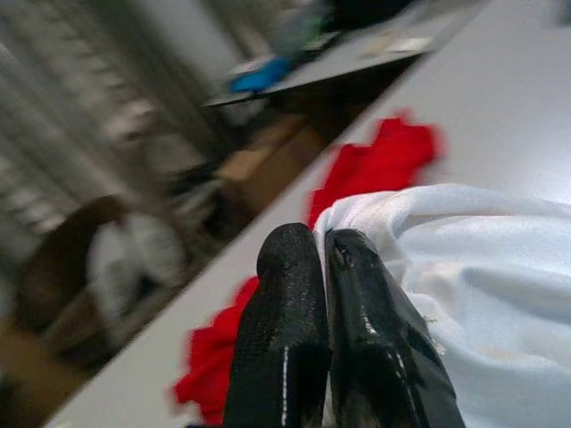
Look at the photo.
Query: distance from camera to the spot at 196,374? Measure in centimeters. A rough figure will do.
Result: Roughly 28 centimeters.
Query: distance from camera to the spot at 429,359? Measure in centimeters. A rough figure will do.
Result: 6 centimeters, roughly.
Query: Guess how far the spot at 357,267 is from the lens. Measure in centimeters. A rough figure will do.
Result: I'd say 7 centimeters.
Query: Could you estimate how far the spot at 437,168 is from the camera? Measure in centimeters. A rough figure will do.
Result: I'd estimate 48 centimeters.
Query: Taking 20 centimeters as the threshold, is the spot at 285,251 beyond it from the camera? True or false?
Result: false
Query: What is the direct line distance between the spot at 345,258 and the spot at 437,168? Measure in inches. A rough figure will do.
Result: Somewhere around 18 inches.
